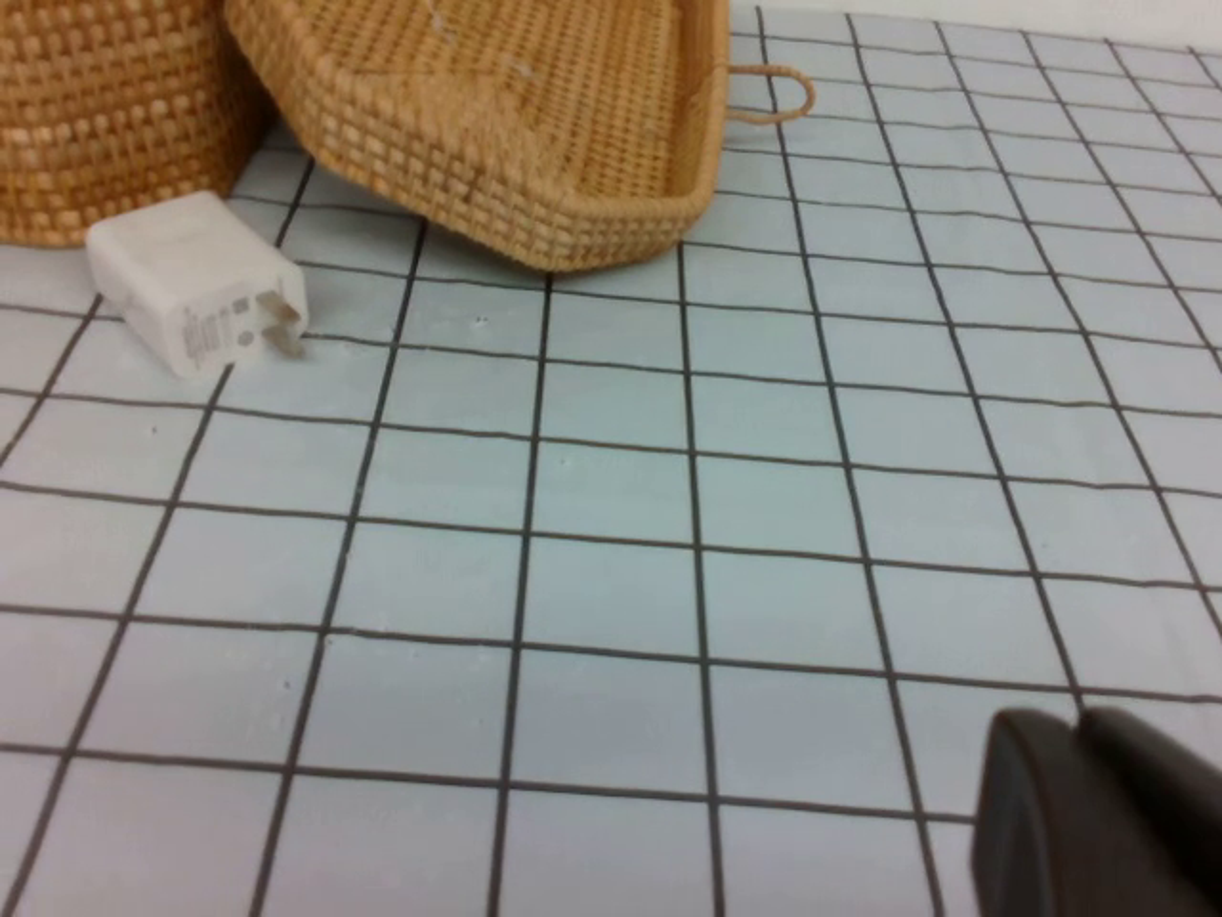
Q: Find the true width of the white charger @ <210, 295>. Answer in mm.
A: roughly 61 mm
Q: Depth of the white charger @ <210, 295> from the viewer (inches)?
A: Somewhere near 13.6 in.
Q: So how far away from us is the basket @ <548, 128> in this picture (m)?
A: Around 0.426 m.
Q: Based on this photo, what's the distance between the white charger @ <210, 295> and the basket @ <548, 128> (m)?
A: About 0.146 m apart.
